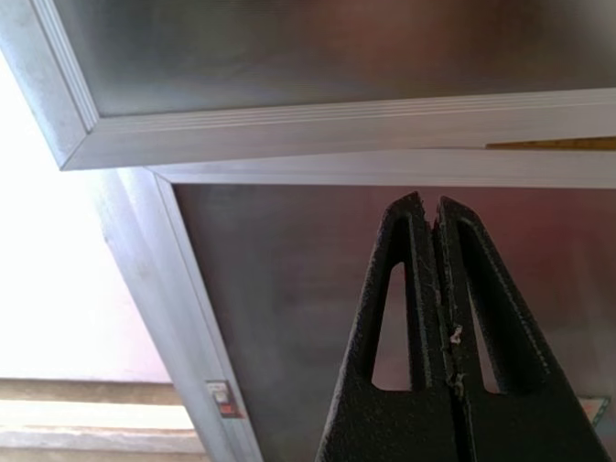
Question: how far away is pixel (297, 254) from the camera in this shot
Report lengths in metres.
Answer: 0.500

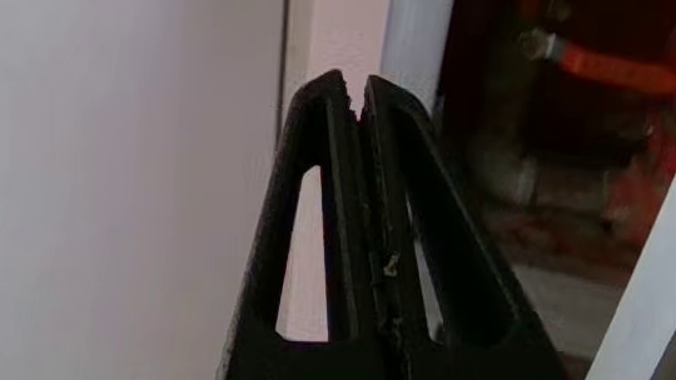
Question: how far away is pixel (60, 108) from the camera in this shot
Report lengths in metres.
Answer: 0.898

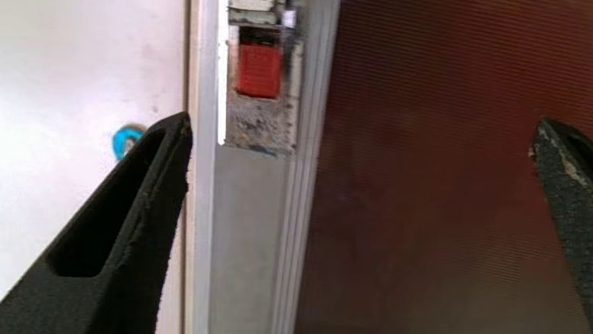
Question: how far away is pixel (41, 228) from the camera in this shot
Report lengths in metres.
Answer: 0.632

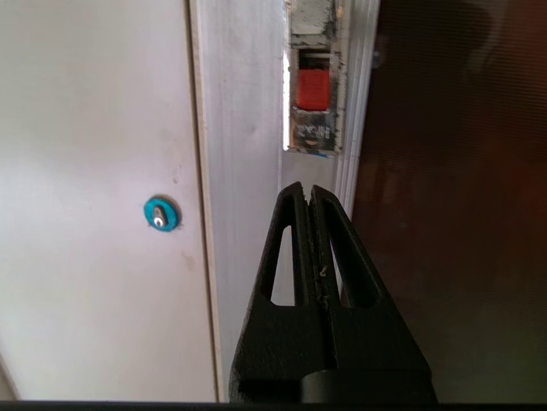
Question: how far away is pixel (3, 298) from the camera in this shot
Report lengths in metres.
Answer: 0.688

